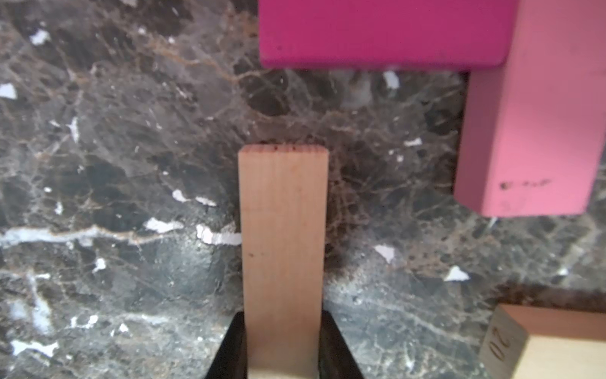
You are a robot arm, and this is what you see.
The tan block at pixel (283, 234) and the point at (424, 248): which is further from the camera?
The point at (424, 248).
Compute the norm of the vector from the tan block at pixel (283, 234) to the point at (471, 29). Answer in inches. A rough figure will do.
3 inches.
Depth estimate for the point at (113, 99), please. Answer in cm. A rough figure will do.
7 centimeters.
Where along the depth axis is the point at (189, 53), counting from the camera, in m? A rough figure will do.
0.07 meters.
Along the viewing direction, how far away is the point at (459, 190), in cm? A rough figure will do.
9 centimeters.
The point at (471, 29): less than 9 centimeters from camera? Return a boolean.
True
